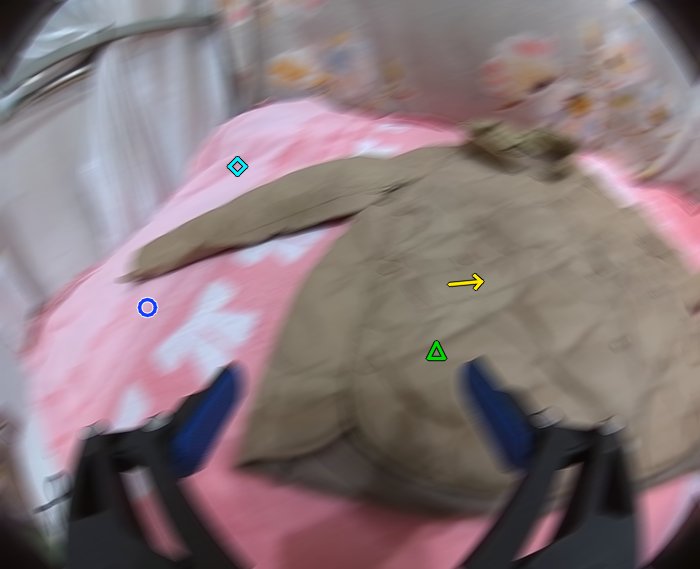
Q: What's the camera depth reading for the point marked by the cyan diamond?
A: 50.4 cm
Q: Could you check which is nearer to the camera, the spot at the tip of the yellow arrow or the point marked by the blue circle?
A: The spot at the tip of the yellow arrow
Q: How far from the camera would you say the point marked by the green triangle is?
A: 17.0 cm
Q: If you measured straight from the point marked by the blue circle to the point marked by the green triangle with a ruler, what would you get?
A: 32.2 cm
